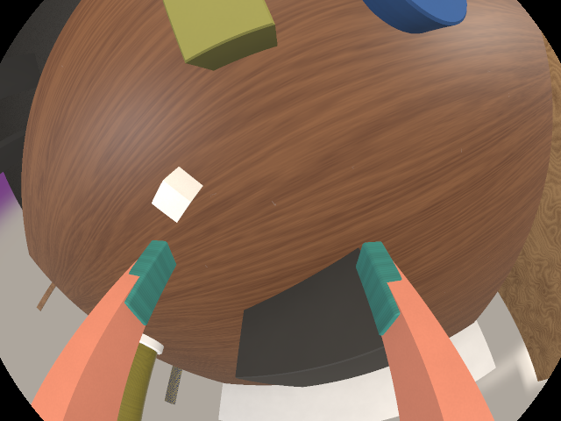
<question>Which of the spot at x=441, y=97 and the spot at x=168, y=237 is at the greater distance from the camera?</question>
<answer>the spot at x=168, y=237</answer>
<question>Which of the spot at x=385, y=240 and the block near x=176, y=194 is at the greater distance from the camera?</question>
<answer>the spot at x=385, y=240</answer>
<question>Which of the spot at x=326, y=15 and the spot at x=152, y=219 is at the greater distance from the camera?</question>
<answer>the spot at x=152, y=219</answer>
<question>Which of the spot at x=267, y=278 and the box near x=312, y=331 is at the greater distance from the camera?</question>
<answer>the spot at x=267, y=278</answer>
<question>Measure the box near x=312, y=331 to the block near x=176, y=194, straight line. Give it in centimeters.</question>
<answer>10.6 cm</answer>
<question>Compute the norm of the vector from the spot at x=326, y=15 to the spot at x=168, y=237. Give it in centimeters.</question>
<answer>15.4 cm</answer>
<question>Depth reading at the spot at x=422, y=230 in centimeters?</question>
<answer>11.3 cm</answer>
